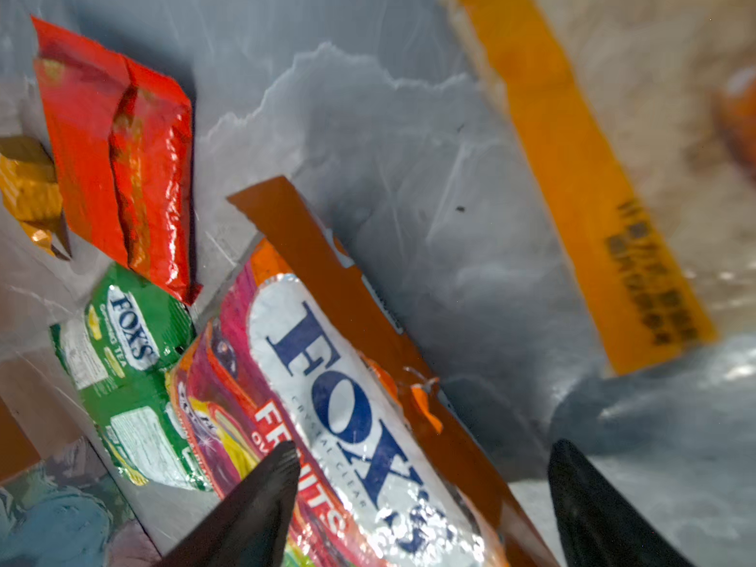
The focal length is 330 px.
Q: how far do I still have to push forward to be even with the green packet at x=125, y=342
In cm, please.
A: It's 8.3 centimetres.
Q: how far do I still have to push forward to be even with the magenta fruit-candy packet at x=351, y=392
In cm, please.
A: It's 0.6 centimetres.
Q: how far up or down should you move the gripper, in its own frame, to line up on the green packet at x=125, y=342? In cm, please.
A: You'd move 2.5 centimetres down.
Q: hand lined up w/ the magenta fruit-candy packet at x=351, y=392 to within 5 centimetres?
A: Yep
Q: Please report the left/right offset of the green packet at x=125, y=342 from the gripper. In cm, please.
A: Roughly 16.0 centimetres to the left.
